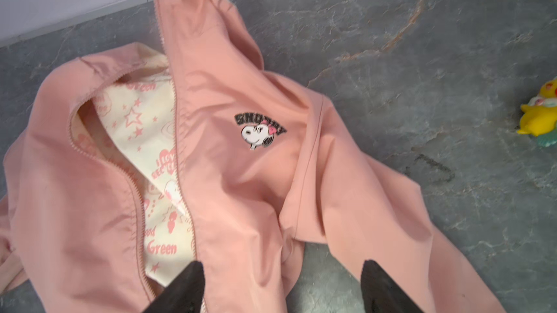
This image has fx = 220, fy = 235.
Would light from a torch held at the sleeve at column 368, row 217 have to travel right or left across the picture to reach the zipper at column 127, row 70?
left
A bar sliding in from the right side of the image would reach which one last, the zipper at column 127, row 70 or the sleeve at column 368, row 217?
the zipper
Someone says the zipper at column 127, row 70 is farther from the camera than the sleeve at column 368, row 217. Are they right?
yes
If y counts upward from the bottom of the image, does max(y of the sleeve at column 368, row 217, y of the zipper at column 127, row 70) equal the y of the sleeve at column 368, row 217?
no
